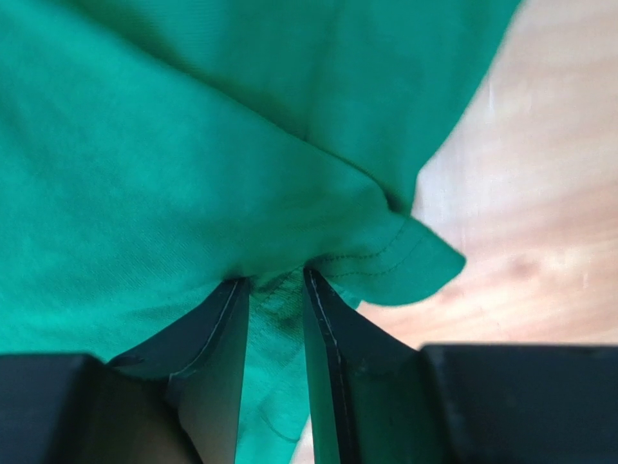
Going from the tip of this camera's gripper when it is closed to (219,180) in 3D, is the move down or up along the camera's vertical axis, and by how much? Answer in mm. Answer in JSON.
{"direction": "up", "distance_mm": 33}

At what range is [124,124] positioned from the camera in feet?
0.40

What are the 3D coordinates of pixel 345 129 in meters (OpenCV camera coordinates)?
(0.011, -0.032, 0.130)

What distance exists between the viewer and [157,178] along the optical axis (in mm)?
129

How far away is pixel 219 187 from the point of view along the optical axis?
0.13 m

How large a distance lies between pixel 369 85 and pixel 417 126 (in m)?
0.02

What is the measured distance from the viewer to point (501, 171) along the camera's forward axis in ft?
0.47

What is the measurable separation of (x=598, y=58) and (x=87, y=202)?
0.534 ft

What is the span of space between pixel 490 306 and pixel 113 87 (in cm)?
15.7

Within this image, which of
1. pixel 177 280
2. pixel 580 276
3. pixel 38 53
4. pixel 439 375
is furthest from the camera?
pixel 580 276

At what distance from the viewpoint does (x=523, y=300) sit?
17.0 centimetres

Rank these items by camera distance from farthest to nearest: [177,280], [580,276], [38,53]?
[580,276] > [177,280] > [38,53]

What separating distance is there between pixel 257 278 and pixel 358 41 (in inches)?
3.33

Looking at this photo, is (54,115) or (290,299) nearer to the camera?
(54,115)

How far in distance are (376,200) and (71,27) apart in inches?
4.08

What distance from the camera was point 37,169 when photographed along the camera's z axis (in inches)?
4.91

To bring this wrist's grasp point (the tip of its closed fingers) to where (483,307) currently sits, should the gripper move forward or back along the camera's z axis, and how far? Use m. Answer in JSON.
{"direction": "forward", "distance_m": 0.022}

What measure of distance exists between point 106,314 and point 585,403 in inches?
6.09

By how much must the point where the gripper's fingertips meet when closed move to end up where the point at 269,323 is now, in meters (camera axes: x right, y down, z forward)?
(-0.003, 0.019, 0.011)

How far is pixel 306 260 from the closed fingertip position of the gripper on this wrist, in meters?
0.01

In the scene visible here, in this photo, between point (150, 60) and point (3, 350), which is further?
point (3, 350)

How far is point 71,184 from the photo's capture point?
0.13 m

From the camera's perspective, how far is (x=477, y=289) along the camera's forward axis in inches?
6.54

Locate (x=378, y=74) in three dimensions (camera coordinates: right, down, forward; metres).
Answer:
(0.020, -0.046, 0.123)

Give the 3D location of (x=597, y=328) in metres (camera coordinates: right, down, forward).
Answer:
(0.119, 0.040, 0.181)

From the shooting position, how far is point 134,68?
11.4 centimetres
